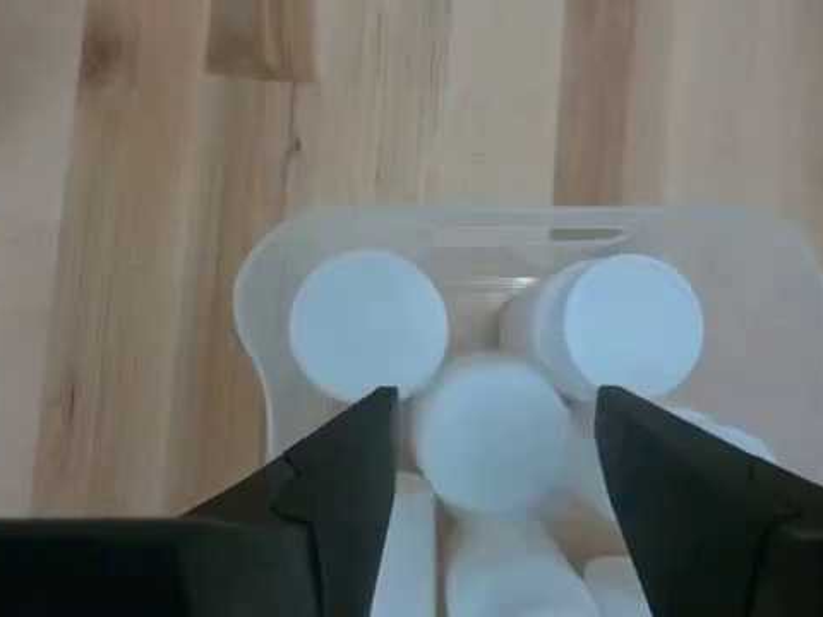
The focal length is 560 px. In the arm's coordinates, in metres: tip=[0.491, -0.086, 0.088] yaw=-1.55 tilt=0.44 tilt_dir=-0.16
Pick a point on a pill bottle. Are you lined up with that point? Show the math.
Pill bottle: pixel (492, 434)
Where the gripper would land: (483, 398)
Error right in the image: about 0.003 m
Error up in the image: about -0.008 m
Image right, in the arm's axes = (cos(yaw), sin(yaw)) = (cos(-1.55), sin(-1.55)) = (0.021, -1.000)
Image up, in the arm's axes = (-sin(yaw), cos(yaw)) = (1.000, 0.021)
Move = error right * image right + error up * image up = 0.003 * (0.021, -1.000) + (-0.008) * (1.000, 0.021) = (-0.008, -0.003) m
Goal = tip + move = (0.491, -0.086) + (-0.008, -0.003) = (0.483, -0.089) m
Distance to move = sqrt((-0.008)^2 + (-0.003)^2) = 0.009 m
Lined up (within 0.02 m)? 0.009 < 0.02, so yes
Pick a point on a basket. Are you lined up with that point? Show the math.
Basket: pixel (787, 273)
Where the gripper would land: (483, 398)
Error right in the image: about 0.132 m
Error up in the image: about 0.042 m
Image right, in the arm's axes = (cos(yaw), sin(yaw)) = (cos(-1.55), sin(-1.55)) = (0.021, -1.000)
Image up, in the arm's axes = (-sin(yaw), cos(yaw)) = (1.000, 0.021)
Move = error right * image right + error up * image up = 0.132 * (0.021, -1.000) + 0.042 * (1.000, 0.021) = (0.045, -0.131) m
Goal = tip + move = (0.491, -0.086) + (0.045, -0.131) = (0.536, -0.217) m
Distance to move = sqrt(0.045^2 + (-0.131)^2) = 0.139 m
Lined up (within 0.02 m)? 0.139 >= 0.02, so no
